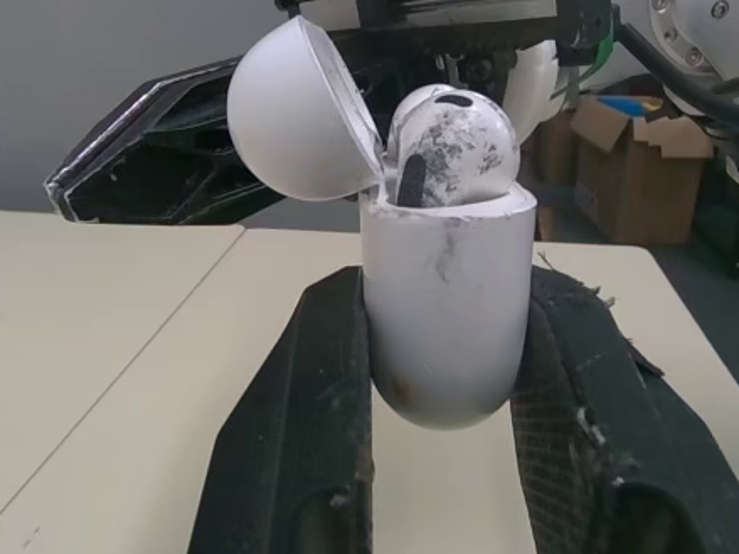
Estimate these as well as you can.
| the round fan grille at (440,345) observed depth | Not found. |
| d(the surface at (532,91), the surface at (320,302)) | 105 millimeters. |
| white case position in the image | (446,314) |
